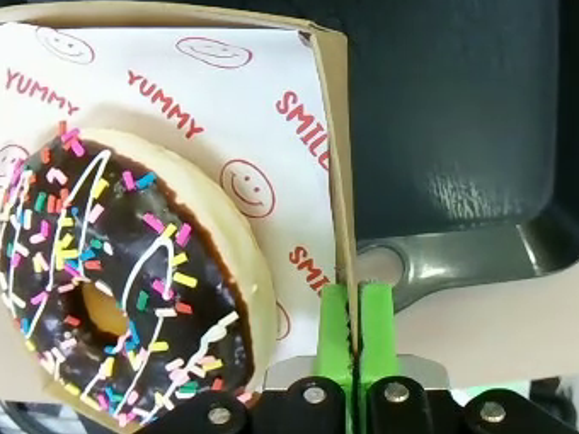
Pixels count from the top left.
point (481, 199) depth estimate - 308 mm
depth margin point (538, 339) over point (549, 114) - 79 mm
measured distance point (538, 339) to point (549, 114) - 153 mm
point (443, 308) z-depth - 351 mm
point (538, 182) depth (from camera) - 302 mm
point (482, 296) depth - 345 mm
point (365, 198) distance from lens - 312 mm
